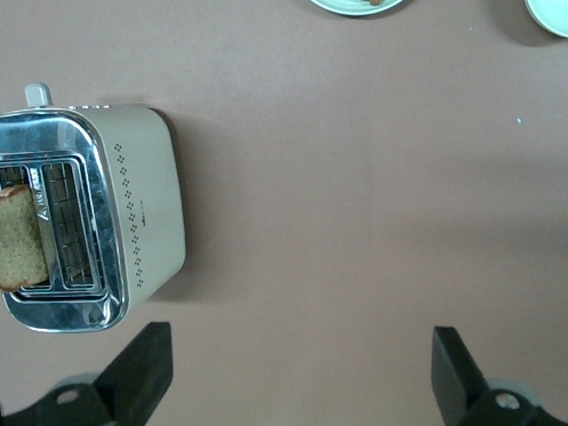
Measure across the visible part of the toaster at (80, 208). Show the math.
Actual size ≈ 25.2 cm
Edges: (65, 107), (100, 330)
Size in pixels = √((100 − 65)² + (330 − 107)²) = 226 px
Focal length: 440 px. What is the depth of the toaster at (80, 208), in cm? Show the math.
Depth = focal length × actual size / size in pixels = 440 × 25.2 / 226 = 49.1 cm
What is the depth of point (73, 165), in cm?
45.7
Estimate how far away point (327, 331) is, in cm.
65.8
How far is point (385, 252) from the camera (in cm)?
62.6
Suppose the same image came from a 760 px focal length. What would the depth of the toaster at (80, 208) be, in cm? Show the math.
Depth = focal length × actual size / size in pixels = 760 × 25.2 / 226 = 84.7 cm
